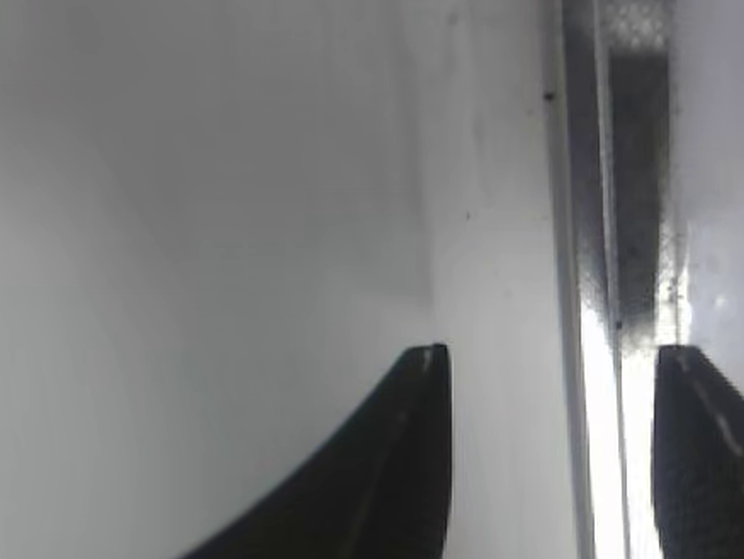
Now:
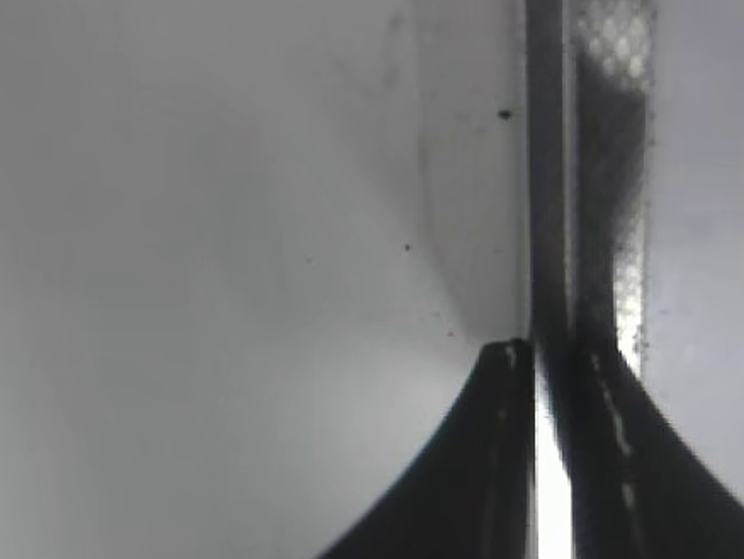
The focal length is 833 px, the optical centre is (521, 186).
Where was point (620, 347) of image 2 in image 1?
[657, 298]
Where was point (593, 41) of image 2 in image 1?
[621, 24]
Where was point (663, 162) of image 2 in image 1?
[688, 135]
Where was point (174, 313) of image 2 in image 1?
[266, 277]
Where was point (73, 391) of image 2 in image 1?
[181, 348]
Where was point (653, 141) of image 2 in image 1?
[679, 117]
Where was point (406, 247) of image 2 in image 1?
[467, 216]
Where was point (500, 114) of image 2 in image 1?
[545, 97]
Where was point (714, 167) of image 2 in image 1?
[734, 139]
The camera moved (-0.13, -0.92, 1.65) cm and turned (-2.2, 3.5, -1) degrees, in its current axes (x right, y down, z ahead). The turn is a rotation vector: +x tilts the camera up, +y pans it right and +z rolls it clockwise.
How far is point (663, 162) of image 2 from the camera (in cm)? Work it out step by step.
Match in image 1: (688, 135)
Lens distortion: small
Without the rotation = (688, 135) rotated by (2.2, -3.5, 1) degrees = (637, 106)
Shift in y = 106 - 162 = -56 px
Pixels from centre = 106 - 186 = -80 px
Depth = (focal length * move down - pixels from centre * move ahead) / shift = (833 * (-0.92) - (-80) * 1.65) / (-56) = (-766.36 - (-132)) / (-56) = -634.36 / (-56) = 11.3 cm
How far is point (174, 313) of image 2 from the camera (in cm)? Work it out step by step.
Match in image 1: (266, 277)
Lens distortion: small
Without the rotation = (266, 277) rotated by (2.2, -3.5, 1) degrees = (209, 241)
Shift in y = 241 - 313 = -72 px
Pixels from centre = 241 - 186 = 55 px
Depth = (focal length * move down - pixels from centre * move ahead) / shift = (833 * (-0.92) - 55 * 1.65) / (-72) = (-766.36 - 90.75) / (-72) = -857.11 / (-72) = 11.9 cm
